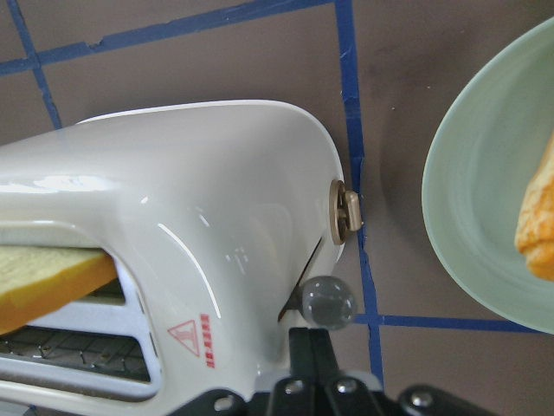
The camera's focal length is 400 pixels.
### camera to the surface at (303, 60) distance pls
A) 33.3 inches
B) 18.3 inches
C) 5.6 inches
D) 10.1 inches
D

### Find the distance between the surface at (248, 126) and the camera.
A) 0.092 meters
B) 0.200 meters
B

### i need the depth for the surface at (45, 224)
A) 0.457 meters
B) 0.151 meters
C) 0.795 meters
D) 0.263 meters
B

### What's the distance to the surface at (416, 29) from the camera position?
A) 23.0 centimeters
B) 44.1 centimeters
A

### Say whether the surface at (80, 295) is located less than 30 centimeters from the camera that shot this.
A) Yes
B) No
A

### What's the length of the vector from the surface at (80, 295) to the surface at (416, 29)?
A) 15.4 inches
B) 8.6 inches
B

